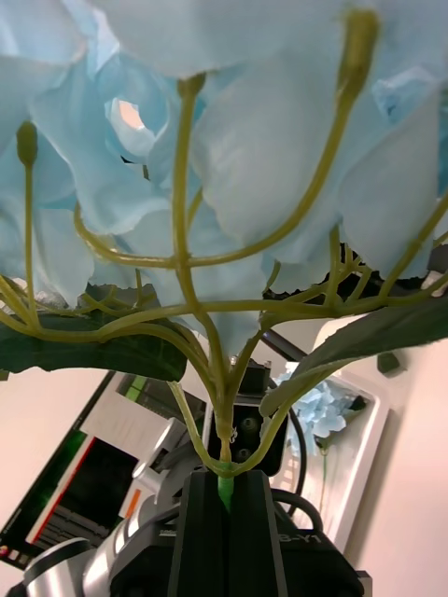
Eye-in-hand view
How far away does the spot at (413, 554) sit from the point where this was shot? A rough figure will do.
46 centimeters

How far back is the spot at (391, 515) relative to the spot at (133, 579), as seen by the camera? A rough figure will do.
36 centimeters

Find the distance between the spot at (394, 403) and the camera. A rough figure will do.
62 centimeters

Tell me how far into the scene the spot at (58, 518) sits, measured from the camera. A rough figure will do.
147 centimeters

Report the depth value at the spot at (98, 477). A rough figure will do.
164 centimeters

